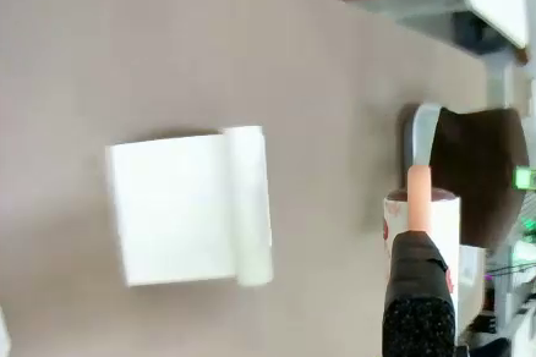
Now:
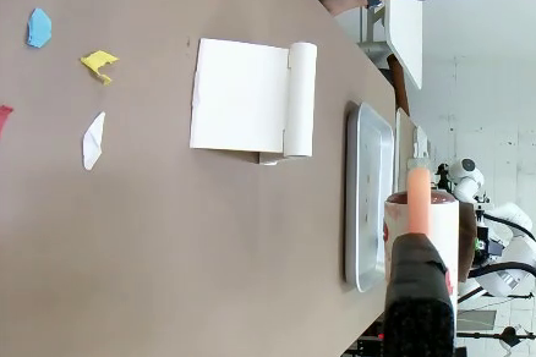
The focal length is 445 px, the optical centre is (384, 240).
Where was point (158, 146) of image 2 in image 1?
[80, 303]
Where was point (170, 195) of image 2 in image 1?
[113, 344]
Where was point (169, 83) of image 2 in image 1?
[76, 225]
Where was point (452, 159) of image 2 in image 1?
out of view
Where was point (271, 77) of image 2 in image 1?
[206, 181]
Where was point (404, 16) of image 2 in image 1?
out of view
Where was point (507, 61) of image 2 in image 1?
out of view
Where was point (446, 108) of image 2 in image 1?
out of view
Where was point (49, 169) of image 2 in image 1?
out of view
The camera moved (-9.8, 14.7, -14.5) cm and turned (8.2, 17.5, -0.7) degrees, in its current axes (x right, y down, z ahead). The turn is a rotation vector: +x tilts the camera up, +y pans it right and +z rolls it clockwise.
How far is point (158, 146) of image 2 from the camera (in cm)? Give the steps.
Same point in image 1: (80, 303)
Lens distortion: too large to triangulate
Depth by eye ~ 31.8 cm
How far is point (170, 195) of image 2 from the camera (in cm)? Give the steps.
Same point in image 1: (113, 344)
Lens distortion: too large to triangulate
Depth by eye ~ 34.0 cm
